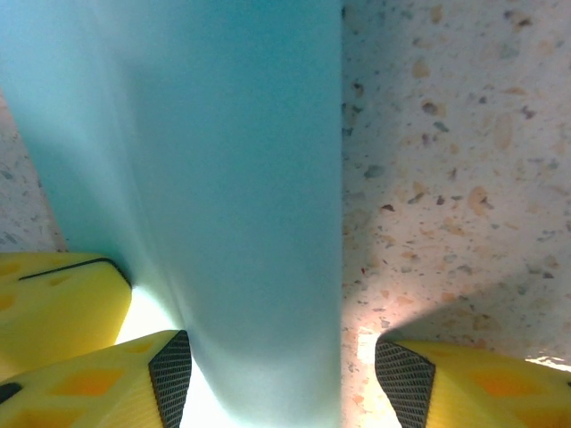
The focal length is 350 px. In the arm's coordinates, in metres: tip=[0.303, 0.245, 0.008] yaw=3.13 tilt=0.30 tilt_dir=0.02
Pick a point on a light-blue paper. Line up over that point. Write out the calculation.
Light-blue paper: at (177, 120)
Spot straight below the gripper: (294, 339)
Error right in the picture: about -0.026 m
Error up in the picture: about 0.059 m
Picture right, in the arm's axes = (cos(yaw), sin(yaw)) = (cos(3.13), sin(3.13)) = (-1.000, 0.012)
Picture up, in the arm's axes = (-sin(yaw), cos(yaw)) = (-0.012, -1.000)
Move = error right * picture right + error up * picture up = -0.026 * (-1.000, 0.012) + 0.059 * (-0.012, -1.000) = (0.025, -0.059) m
Target = tip + move = (0.303, 0.245) + (0.025, -0.059) = (0.328, 0.186) m
Length of the move = sqrt(0.025^2 + (-0.059)^2) = 0.064 m
Lined up to begin with (within 0.02 m)? 0.064 >= 0.02, so no
